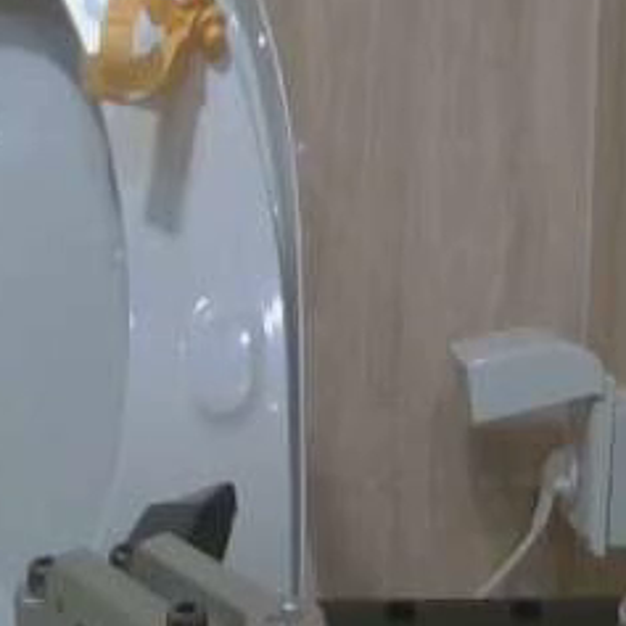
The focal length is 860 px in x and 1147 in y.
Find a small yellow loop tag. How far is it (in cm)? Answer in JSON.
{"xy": [125, 75], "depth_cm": 43.4}
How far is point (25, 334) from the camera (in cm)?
47.5
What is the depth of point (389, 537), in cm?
73.9
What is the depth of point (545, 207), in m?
0.785
